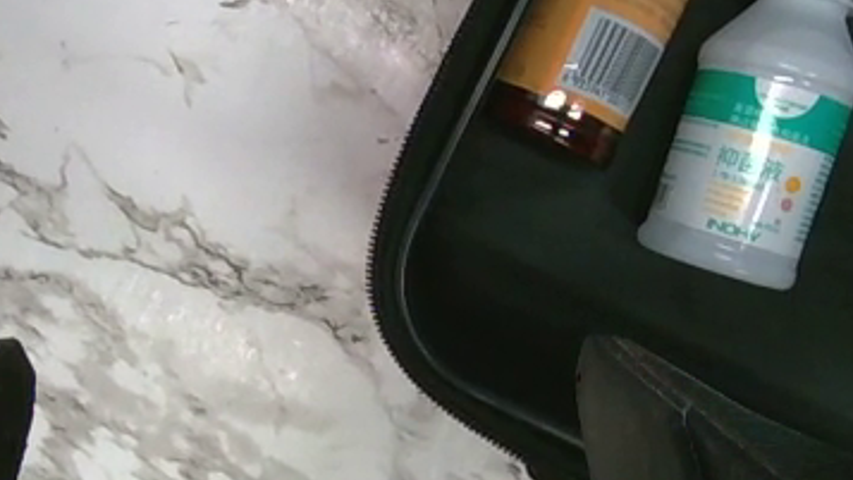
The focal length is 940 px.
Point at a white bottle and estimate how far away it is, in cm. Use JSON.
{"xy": [780, 84], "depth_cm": 25.3}
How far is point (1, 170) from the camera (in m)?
0.323
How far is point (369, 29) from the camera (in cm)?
30.8
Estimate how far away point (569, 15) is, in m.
0.255
